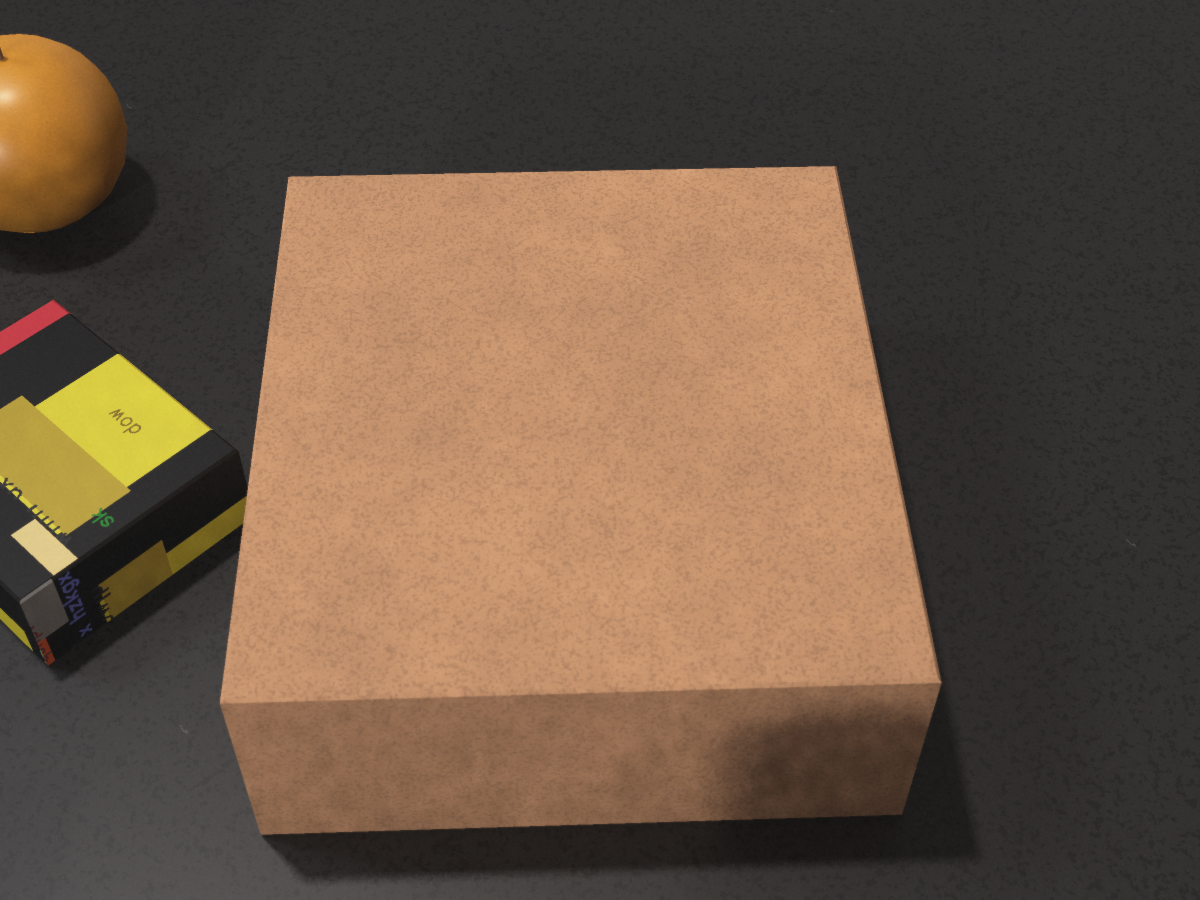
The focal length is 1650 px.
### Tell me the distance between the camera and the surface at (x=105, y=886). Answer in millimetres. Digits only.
386

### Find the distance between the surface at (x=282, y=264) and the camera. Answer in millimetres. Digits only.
438

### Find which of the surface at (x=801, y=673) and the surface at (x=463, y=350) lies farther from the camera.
surface at (x=463, y=350)

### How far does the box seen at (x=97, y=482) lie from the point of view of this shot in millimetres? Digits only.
429

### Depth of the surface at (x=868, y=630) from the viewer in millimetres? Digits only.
362

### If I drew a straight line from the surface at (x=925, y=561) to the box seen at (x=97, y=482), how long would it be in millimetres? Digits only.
221

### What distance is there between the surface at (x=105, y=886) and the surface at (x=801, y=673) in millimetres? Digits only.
171

